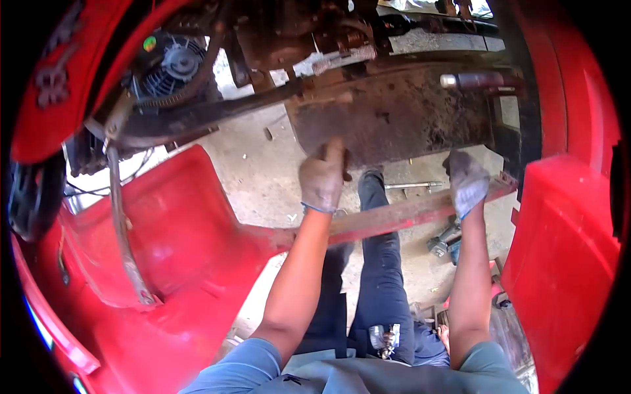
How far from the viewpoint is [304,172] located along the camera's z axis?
1.088ft

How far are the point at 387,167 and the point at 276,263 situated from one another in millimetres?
688

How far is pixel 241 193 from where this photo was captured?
1.081m

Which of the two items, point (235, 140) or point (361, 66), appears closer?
point (361, 66)

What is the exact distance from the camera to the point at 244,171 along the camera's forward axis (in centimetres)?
100.0

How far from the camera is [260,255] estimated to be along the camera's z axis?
20.00 inches

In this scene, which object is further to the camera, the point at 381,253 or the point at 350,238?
the point at 381,253

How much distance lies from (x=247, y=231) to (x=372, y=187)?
0.495 metres

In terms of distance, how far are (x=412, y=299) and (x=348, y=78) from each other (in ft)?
5.054

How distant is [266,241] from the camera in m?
0.547

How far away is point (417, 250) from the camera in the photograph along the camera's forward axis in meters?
1.056

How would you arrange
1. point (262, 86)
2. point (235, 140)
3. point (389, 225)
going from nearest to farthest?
point (389, 225), point (262, 86), point (235, 140)

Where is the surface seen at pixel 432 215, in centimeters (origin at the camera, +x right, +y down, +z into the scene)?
(26.9, 5.4, 42.0)

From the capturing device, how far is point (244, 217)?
1132 millimetres

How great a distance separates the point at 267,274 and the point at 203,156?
0.356 m

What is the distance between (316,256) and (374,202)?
480mm

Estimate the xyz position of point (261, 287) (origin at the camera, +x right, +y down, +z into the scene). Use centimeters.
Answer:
(-11.8, 19.8, 37.8)

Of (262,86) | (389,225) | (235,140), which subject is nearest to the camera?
(389,225)

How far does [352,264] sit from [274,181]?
2.292 ft

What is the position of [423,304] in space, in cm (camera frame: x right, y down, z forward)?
(85.6, 91.0, 128.7)

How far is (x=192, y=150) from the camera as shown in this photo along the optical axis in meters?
0.463

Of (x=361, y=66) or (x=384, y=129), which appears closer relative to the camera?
(x=361, y=66)

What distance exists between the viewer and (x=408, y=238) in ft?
3.327
